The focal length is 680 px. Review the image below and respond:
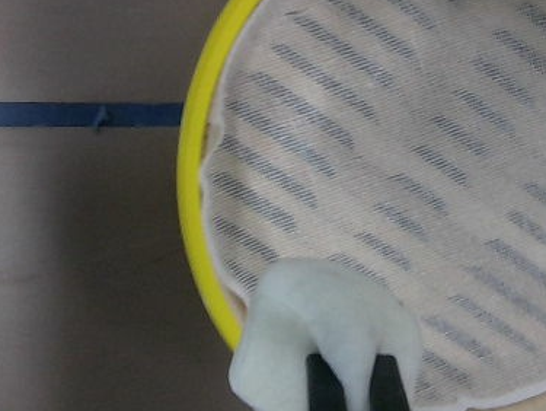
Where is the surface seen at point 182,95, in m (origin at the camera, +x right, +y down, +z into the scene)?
(-0.039, -0.047, 0.288)

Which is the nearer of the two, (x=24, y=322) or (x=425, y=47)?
(x=425, y=47)

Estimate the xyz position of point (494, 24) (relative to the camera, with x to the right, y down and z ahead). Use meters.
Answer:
(0.089, -0.073, 0.265)

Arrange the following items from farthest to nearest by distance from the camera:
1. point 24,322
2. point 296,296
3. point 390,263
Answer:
point 24,322, point 390,263, point 296,296

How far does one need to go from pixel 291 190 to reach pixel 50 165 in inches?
4.11

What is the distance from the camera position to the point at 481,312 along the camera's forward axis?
29.0 centimetres

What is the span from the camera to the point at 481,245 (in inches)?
11.21

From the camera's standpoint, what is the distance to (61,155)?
0.29 meters

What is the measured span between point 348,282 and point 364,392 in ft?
0.12

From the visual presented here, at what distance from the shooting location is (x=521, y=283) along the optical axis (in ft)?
0.95

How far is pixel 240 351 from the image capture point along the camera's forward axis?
183mm

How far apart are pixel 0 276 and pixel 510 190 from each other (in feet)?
0.72

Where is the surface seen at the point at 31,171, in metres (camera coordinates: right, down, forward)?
(-0.102, -0.015, 0.290)

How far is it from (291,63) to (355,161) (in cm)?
4.8

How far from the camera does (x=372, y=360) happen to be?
0.15 m

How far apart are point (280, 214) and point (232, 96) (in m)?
0.05

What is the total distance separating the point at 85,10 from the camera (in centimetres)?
27.7

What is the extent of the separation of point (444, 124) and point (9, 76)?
0.18 metres

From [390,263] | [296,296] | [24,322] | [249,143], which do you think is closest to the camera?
[296,296]

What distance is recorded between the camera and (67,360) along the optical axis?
31.0 cm

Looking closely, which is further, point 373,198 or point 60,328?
point 60,328

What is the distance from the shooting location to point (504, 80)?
0.27 meters

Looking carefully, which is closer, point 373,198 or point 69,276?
point 373,198
